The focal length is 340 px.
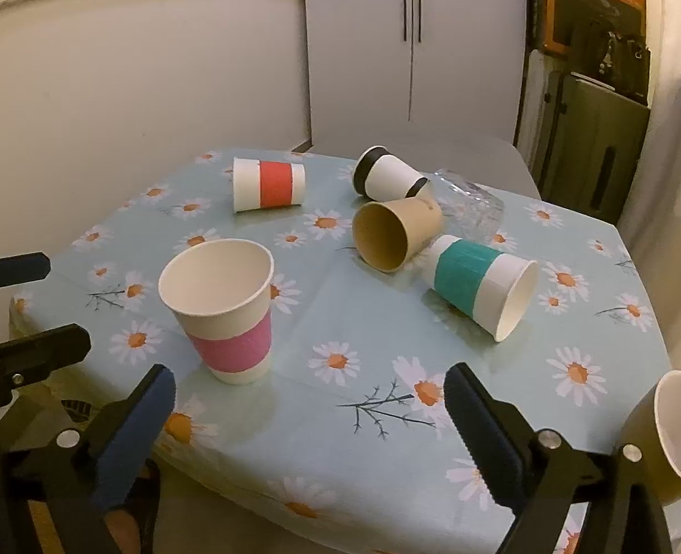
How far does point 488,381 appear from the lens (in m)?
0.247

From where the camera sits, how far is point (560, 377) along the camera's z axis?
0.244m

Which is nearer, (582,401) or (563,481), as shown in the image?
(563,481)

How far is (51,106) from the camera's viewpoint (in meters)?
0.469

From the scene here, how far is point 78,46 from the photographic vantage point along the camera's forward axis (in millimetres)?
464

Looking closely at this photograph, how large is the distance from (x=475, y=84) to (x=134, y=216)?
142.2cm

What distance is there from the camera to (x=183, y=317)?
18.4 cm

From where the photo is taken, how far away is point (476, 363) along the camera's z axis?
262 mm

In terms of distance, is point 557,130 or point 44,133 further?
point 557,130

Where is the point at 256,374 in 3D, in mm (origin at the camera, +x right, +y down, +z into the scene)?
(-62, 73, 244)

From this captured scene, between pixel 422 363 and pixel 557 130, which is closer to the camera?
pixel 422 363

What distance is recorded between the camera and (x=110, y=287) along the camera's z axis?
0.323 metres

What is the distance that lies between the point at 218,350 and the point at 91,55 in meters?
0.808

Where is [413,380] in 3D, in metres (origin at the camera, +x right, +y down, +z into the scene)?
(0.057, 0.079, 0.251)

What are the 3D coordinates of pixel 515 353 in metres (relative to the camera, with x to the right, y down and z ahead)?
(0.155, 0.066, 0.267)

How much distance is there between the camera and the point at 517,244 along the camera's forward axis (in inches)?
15.57

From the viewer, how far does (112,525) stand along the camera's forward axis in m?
0.359

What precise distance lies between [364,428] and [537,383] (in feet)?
0.496

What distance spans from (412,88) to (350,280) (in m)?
1.365

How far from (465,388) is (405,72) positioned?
1.565m

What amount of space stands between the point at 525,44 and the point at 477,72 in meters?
0.270

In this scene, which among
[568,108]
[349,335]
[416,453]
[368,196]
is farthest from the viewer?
[568,108]

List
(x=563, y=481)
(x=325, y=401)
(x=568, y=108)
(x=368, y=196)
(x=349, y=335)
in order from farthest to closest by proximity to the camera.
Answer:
(x=568, y=108) → (x=368, y=196) → (x=349, y=335) → (x=325, y=401) → (x=563, y=481)
